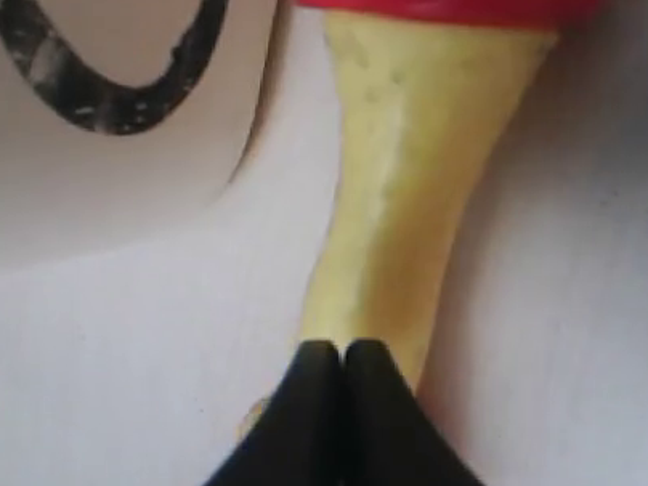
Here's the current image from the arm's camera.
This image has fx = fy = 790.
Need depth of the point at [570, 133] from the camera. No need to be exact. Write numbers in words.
one hundred forty-nine millimetres

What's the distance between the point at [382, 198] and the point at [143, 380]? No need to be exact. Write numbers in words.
one hundred twenty-eight millimetres

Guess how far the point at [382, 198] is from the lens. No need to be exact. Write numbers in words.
one hundred twenty-seven millimetres

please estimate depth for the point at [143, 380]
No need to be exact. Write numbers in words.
two hundred thirty millimetres

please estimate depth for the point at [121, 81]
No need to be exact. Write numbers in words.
one hundred forty-four millimetres

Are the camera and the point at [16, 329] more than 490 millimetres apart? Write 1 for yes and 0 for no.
0

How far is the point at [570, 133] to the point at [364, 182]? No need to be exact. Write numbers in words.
forty-eight millimetres

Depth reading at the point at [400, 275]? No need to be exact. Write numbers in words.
one hundred thirty-six millimetres

